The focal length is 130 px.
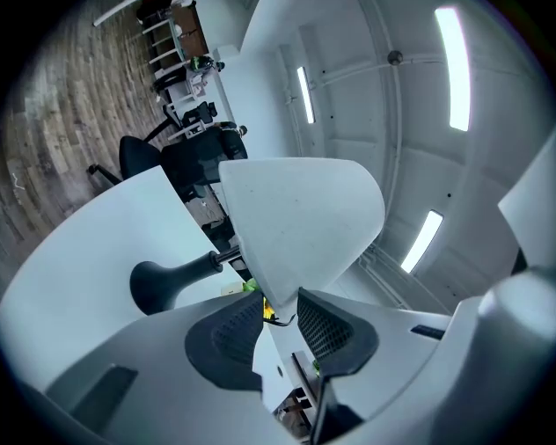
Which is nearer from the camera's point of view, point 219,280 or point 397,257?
point 219,280

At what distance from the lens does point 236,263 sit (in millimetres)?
1445

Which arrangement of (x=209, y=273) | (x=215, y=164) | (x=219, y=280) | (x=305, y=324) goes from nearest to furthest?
(x=305, y=324) < (x=209, y=273) < (x=219, y=280) < (x=215, y=164)

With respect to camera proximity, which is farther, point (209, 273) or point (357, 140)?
point (357, 140)

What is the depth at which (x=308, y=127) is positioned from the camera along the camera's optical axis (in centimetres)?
310.8

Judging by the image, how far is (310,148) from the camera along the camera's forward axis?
3.523 meters

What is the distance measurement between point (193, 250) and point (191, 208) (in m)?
2.037

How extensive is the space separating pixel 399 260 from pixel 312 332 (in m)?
3.763

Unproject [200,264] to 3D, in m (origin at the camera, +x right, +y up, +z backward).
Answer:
(-0.112, -0.060, -0.172)

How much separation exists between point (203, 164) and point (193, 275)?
1.112 meters

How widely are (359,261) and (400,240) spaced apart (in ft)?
3.547

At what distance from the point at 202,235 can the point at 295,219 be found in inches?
19.23

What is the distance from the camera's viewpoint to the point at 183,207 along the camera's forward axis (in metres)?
0.409

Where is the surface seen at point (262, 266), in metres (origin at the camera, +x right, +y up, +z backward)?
(-0.012, -0.033, -0.099)

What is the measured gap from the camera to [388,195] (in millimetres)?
2181

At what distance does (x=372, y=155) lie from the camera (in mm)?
2112

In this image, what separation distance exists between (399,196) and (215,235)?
3127 millimetres

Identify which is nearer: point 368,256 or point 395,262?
point 395,262

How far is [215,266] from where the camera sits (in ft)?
0.578

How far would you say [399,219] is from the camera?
7.117 ft

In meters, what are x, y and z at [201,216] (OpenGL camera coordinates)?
(-1.414, 0.108, -2.261)

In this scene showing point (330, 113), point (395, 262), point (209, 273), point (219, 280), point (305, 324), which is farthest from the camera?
point (330, 113)

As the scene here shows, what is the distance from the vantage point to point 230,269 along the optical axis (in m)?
0.613
